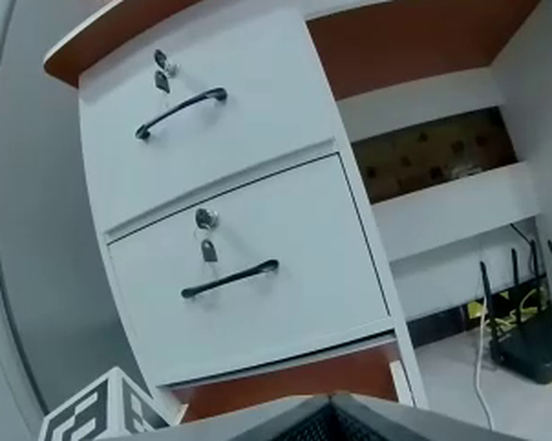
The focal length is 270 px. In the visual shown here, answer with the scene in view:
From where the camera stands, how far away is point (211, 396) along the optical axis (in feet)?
1.01

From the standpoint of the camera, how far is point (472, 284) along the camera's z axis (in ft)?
2.10

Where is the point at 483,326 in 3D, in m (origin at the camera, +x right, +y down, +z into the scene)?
(0.575, 0.290, 0.595)

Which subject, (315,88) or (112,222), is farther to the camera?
(112,222)

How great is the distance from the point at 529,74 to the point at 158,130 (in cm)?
74.6

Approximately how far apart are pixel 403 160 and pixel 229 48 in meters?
0.64

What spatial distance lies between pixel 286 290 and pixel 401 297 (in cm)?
55.6

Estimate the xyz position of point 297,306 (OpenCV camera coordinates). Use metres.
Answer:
(0.020, 0.087, 0.270)

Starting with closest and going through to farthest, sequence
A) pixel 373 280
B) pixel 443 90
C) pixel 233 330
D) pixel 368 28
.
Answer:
pixel 373 280 → pixel 233 330 → pixel 368 28 → pixel 443 90

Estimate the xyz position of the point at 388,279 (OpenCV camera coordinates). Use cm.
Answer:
(10.8, 5.6, 24.7)

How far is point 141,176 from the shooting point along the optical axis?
1.035 ft

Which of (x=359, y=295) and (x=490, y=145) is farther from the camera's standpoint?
(x=490, y=145)

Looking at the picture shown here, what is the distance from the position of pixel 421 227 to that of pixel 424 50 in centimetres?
40.1

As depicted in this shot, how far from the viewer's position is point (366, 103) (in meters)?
0.66

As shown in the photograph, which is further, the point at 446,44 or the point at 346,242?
the point at 446,44

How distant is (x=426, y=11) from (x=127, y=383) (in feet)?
1.87

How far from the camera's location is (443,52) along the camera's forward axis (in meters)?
0.49

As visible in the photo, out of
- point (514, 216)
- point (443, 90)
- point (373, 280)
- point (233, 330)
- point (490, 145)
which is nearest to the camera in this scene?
point (373, 280)

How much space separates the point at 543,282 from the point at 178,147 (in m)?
0.90

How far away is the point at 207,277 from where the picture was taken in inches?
11.66

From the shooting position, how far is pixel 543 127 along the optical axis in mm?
443

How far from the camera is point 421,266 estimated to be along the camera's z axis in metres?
0.68

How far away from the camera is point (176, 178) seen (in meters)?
0.30
